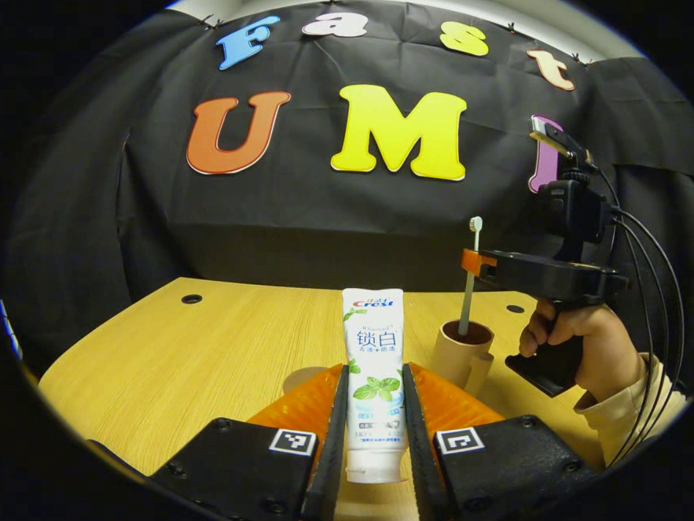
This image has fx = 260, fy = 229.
Is point <272, 360> at less than 20 inches from the camera? Return a boolean. -> true
What is the distance between the camera and point <410, 141>? Tell me briefly. -> Maybe 21.6 inches.
Distance of point <238, 236> from camera < 40 inches? Return a boolean. -> true
how far is it point <268, 138> to point <272, 360>
Tell me briefly. -> Roughly 22.3 inches in a straight line.
Find out if point <395, 116> is farther than 40 inches from the camera
Return a boolean. -> false
Depth of point <378, 134> from the viewer? Tell me briefly. -> Looks like 21.5 inches.
How far into the scene is point <288, 304>, counting from the camera? Tell me briefly. -> Somewhere near 21.5 inches.
